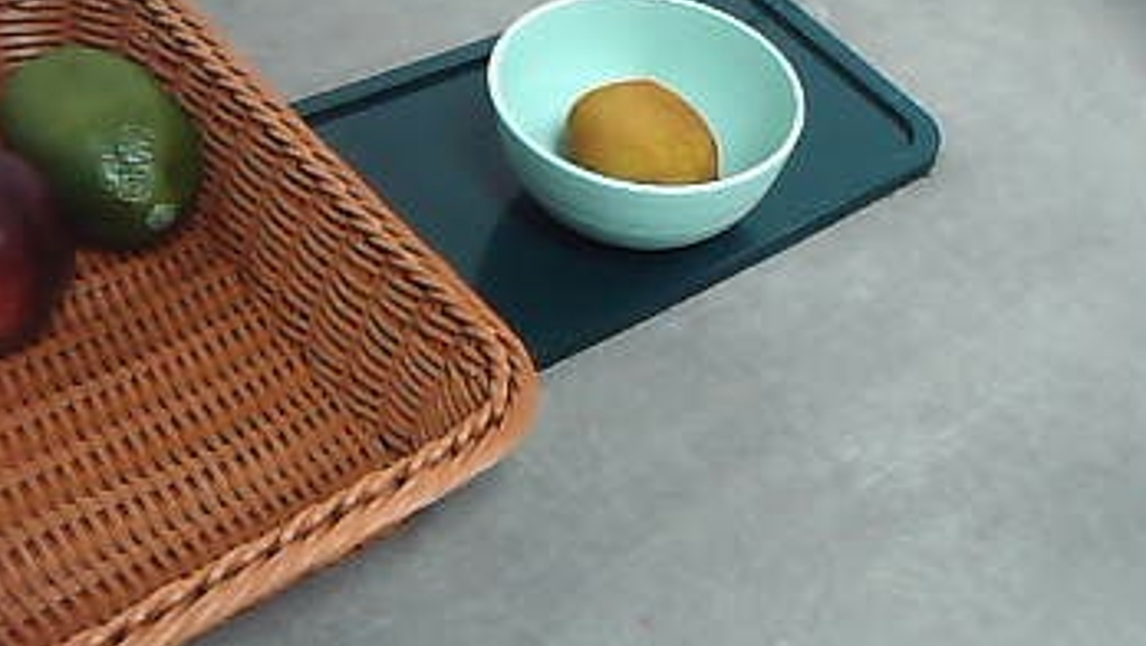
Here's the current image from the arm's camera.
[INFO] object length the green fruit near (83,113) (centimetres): 7
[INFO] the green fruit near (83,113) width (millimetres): 46
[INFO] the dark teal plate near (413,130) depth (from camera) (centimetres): 61
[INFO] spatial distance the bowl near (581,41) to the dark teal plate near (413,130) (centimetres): 8
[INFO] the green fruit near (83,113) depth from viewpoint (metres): 0.50
